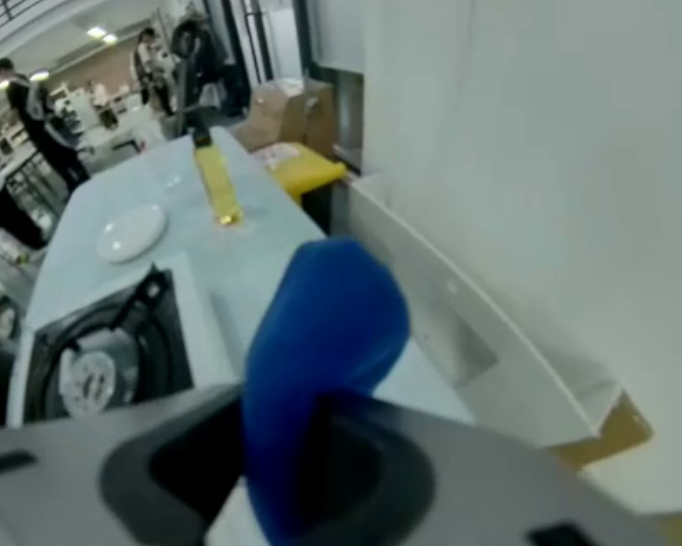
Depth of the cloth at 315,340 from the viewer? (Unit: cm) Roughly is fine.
8 cm
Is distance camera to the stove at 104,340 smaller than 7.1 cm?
no
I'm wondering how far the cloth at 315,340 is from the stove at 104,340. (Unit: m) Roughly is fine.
0.25 m
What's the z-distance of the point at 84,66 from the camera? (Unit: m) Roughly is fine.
2.16 m
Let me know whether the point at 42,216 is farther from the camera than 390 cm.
no
